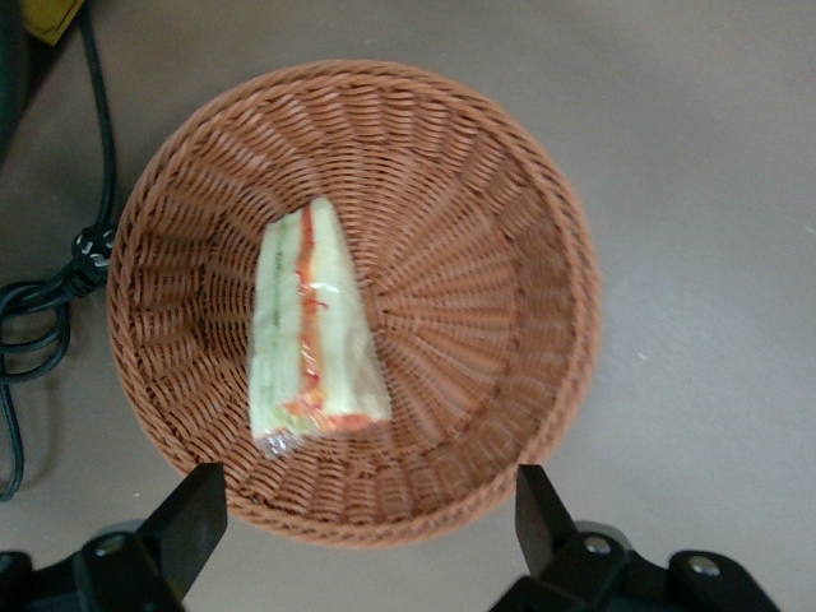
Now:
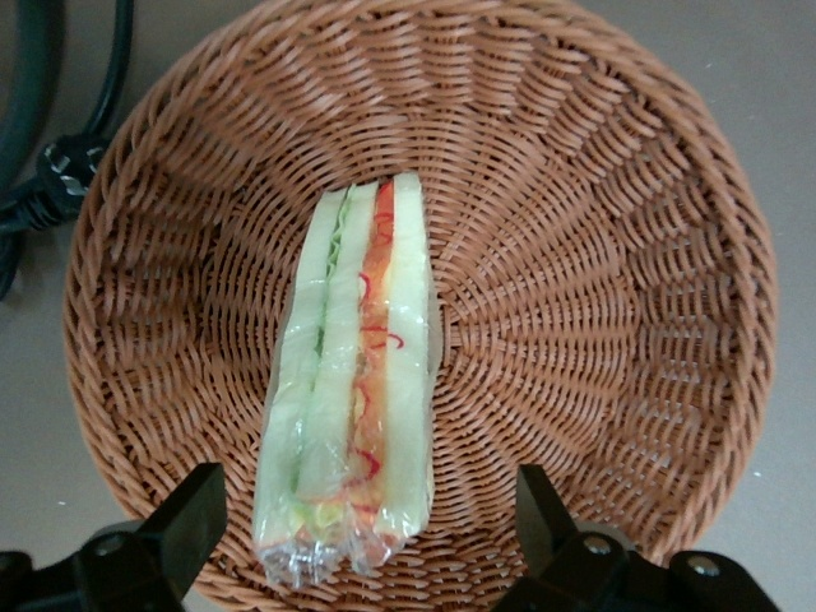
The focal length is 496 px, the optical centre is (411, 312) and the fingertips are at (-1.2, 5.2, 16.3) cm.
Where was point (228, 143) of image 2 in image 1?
[195, 206]
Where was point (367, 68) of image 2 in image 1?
[277, 133]
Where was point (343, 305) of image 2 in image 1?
[287, 292]
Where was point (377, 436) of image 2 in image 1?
[316, 362]
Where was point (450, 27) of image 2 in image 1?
[321, 95]
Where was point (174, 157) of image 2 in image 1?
[160, 224]
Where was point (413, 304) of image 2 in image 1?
[330, 280]
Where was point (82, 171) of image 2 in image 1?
[102, 249]
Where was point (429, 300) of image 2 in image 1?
[346, 278]
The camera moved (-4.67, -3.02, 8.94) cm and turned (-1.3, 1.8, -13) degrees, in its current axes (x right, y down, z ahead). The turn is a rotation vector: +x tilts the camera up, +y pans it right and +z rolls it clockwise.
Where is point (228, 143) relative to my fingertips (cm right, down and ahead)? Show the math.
In image 1: (195, 206)
Lens distortion: small
Corrected for the turn = (195, 206) rotated by (1.3, -1.8, 13) degrees = (206, 144)
Shift in x = 206 - 228 = -22 px
Pixels from centre = 206 - 411 = -205 px
Depth = (focal length * move right - pixels from centre * move ahead) / shift = (496 * (-4.67) - (-205) * 8.94) / (-22) = (-2316.32 - (-1832.7)) / (-22) = -483.62 / (-22) = 22.0 cm
Right of the camera = (x - centre x) * depth / focal length = (228 - 411) * 22.0 / 496 = -8.1 cm
Down from the camera = (y - centre y) * depth / focal length = (143 - 312) * 22.0 / 496 = -7.5 cm
From the fingertips = (right, down, depth) - fingertips = (-8.1, -7.5, 22.0) - (-1.2, 5.2, 16.3) = (-6.9, -12.7, 5.7) cm
Would closing now pinch that exact spot? no
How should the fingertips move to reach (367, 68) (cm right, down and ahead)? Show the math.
In image 1: (277, 133)
Lens distortion: small
Corrected for the turn = (277, 133) rotated by (1.3, -1.8, 13) degrees = (305, 91)
Shift in x = 305 - 367 = -62 px
Pixels from centre = 305 - 411 = -106 px
Depth = (focal length * move right - pixels from centre * move ahead) / shift = (496 * (-4.67) - (-106) * 8.94) / (-62) = (-2316.32 - (-947.64)) / (-62) = -1368.68 / (-62) = 22.1 cm
Right of the camera = (x - centre x) * depth / focal length = (367 - 411) * 22.1 / 496 = -2.0 cm
Down from the camera = (y - centre y) * depth / focal length = (68 - 312) * 22.1 / 496 = -10.9 cm
From the fingertips = (right, down, depth) - fingertips = (-2.0, -10.9, 22.1) - (-1.2, 5.2, 16.3) = (-0.8, -16.1, 5.8) cm
Would closing now pinch that exact spot? no
